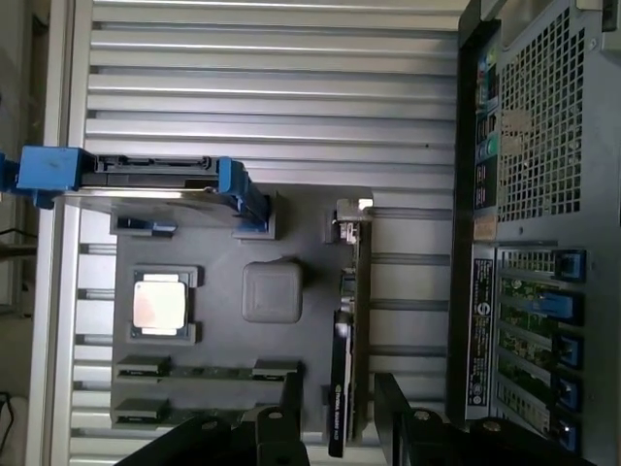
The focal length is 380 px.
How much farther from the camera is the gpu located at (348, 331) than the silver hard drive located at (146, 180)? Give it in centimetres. around 7.4 cm
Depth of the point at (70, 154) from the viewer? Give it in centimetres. around 17.2 cm
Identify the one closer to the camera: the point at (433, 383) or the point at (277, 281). the point at (277, 281)
